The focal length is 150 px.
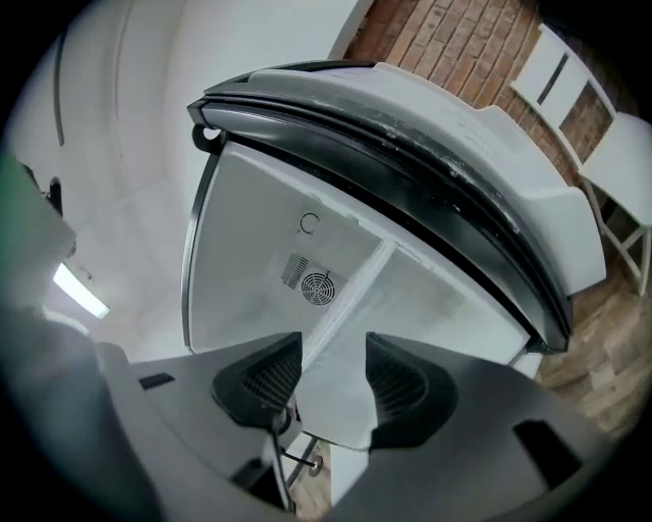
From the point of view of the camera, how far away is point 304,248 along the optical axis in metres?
0.34

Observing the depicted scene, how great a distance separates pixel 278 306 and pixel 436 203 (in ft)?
1.36

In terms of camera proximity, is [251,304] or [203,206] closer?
[203,206]

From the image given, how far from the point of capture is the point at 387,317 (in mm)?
331

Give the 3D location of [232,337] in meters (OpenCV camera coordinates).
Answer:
(-0.222, 0.183, 0.304)

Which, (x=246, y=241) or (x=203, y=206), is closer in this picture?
(x=203, y=206)

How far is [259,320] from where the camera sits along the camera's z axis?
391mm

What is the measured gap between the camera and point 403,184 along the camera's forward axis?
7.2 centimetres

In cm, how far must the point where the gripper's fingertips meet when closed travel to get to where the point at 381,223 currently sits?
9.2

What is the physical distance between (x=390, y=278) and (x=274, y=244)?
0.859ft

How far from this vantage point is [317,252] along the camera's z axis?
13.36 inches

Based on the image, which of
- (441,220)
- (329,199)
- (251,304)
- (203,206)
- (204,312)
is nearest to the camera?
(441,220)

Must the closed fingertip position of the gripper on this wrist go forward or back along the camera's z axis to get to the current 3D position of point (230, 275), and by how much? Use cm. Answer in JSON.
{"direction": "forward", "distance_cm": 13.8}

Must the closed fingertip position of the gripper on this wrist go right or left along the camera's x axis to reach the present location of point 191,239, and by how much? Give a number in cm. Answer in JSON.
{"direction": "left", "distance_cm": 16.6}

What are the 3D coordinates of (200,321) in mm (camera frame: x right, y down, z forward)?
(-228, 111, 218)

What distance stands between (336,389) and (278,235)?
0.44 m

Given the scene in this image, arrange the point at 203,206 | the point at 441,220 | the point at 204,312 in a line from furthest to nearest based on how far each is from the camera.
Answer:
1. the point at 204,312
2. the point at 203,206
3. the point at 441,220

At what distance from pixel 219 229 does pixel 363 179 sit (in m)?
0.19

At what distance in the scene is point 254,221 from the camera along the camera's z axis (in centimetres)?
22.7

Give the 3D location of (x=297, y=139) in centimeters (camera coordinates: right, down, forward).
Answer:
(-1.8, -7.2, 7.7)

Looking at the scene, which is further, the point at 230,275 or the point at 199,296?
the point at 230,275

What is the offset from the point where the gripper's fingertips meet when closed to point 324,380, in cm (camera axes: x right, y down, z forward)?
(-0.2, 28.2, 25.5)

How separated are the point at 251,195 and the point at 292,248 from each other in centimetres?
17.9

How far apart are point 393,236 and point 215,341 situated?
386 mm

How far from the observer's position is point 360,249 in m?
0.31

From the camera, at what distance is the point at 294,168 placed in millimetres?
110

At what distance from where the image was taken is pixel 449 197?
6.3cm
